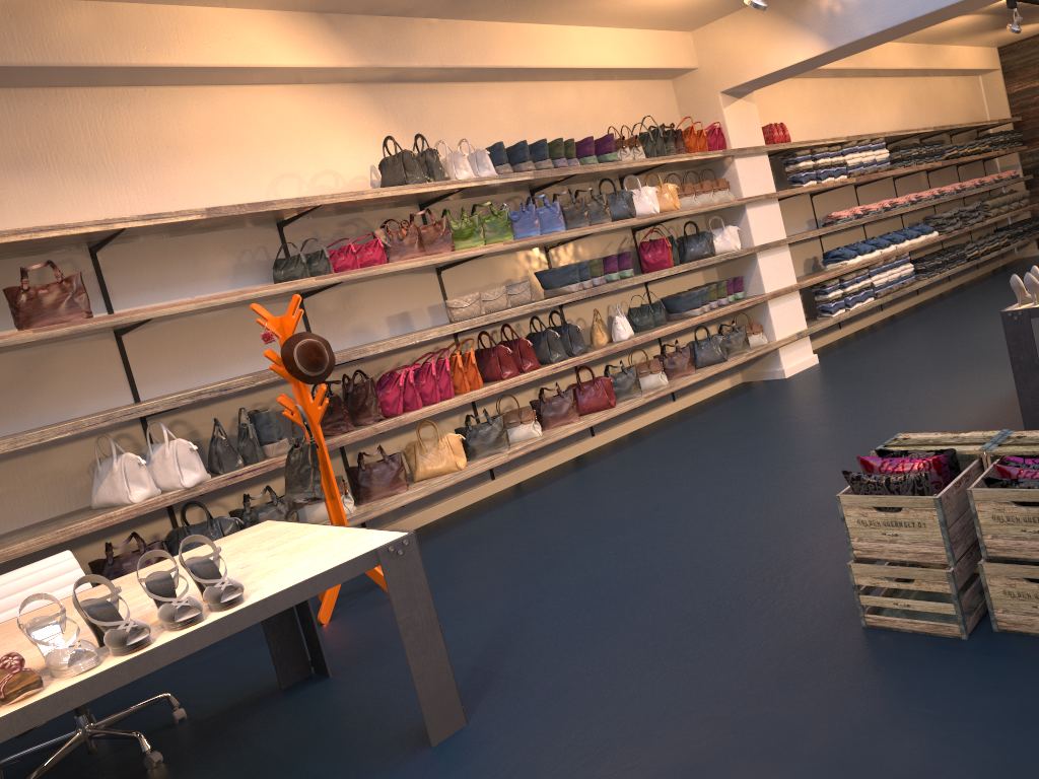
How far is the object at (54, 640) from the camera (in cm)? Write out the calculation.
Endpoints: (29, 596), (82, 672)
True span ≈ 26.4 cm
Span in the image = √((82 - 29)² + (672 - 596)²) = 93 px
Focal length ≈ 880 px
Depth = focal length × true span / span in the image = 880 × 26.4 / 93 = 249.8 cm
